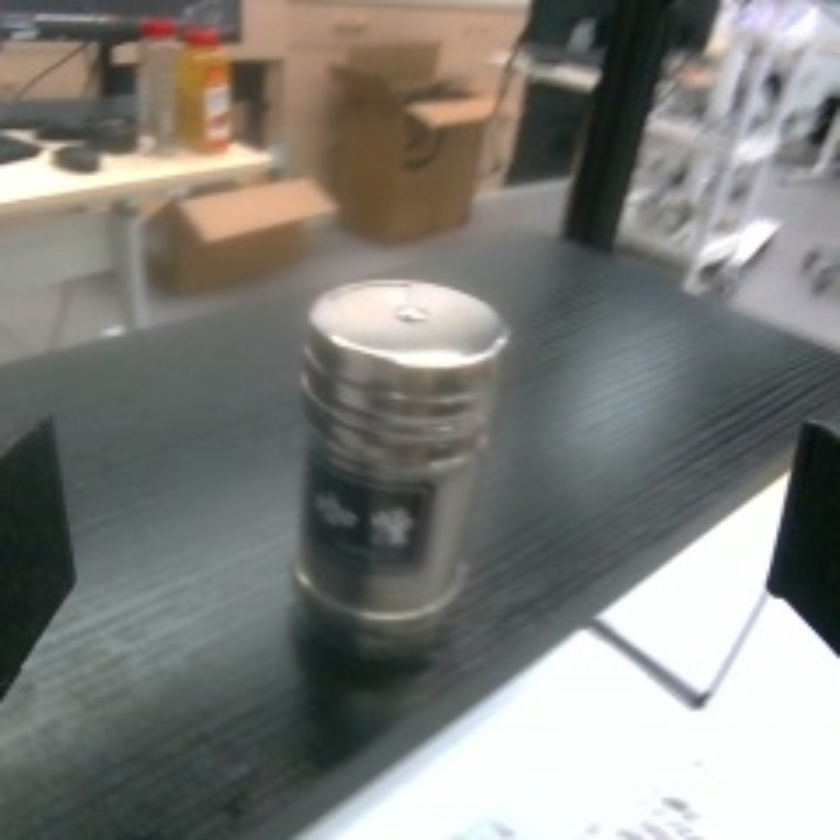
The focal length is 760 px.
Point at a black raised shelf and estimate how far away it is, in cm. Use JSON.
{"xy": [582, 369], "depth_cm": 31.2}
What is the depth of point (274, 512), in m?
0.219
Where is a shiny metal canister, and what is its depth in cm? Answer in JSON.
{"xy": [397, 467], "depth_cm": 14.9}
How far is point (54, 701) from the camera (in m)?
0.163
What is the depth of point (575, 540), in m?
0.221
